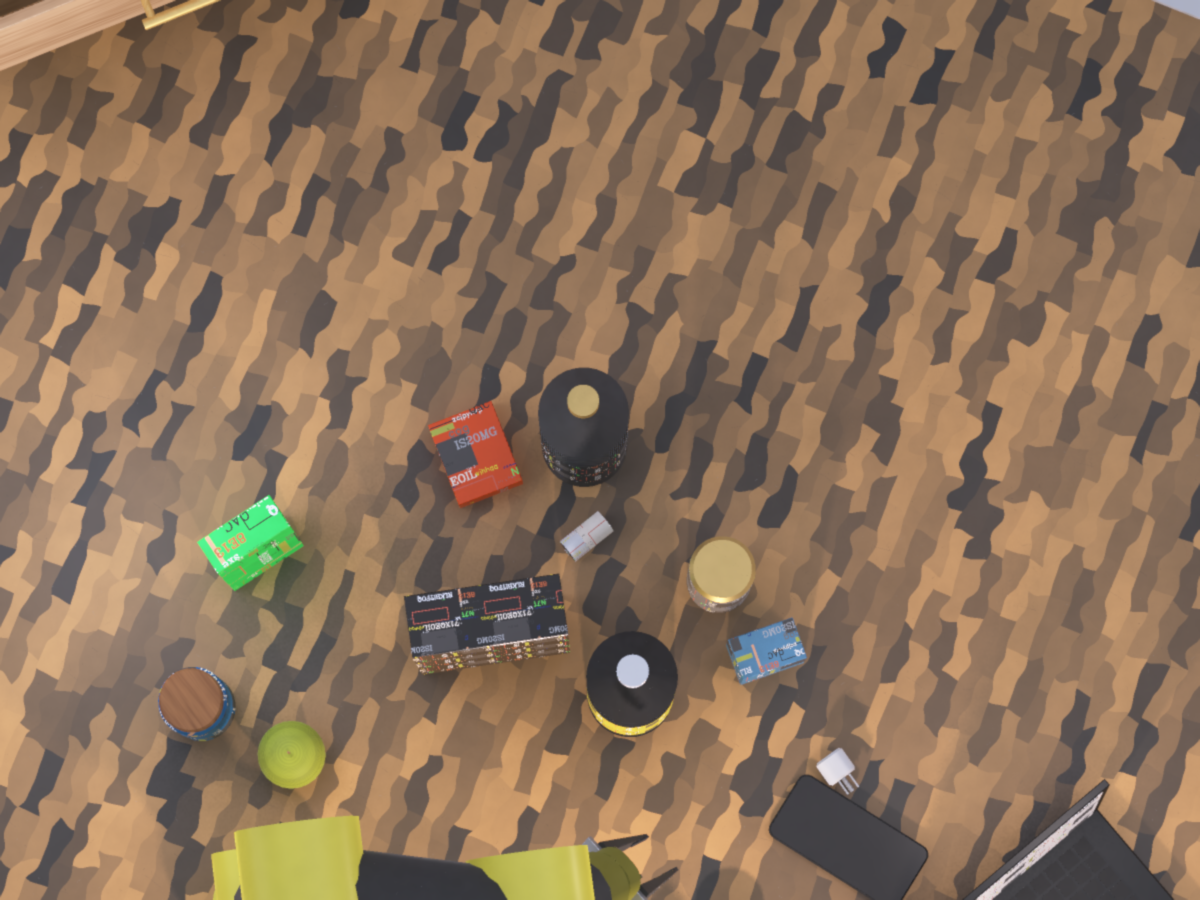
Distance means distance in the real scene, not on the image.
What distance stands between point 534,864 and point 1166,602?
0.871 meters

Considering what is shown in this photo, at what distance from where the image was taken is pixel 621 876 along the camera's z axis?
3.496m

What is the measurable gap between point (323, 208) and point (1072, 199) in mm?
776

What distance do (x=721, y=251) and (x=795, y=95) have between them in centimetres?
18.2

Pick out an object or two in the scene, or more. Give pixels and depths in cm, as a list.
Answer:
- box (487, 624): 371.0 cm

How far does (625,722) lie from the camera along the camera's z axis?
368.2 centimetres

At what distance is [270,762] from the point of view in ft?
12.624

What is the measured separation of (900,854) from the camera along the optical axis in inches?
152.93

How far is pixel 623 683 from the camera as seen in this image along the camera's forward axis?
3604 mm

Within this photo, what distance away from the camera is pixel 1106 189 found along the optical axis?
13.071ft

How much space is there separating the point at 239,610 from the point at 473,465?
0.923ft

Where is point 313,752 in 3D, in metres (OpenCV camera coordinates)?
(-0.287, 0.303, 3.852)

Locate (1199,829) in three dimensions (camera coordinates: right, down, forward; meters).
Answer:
(0.607, 0.385, 3.896)

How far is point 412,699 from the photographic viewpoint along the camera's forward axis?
391.3 cm

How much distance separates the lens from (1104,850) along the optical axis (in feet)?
12.734
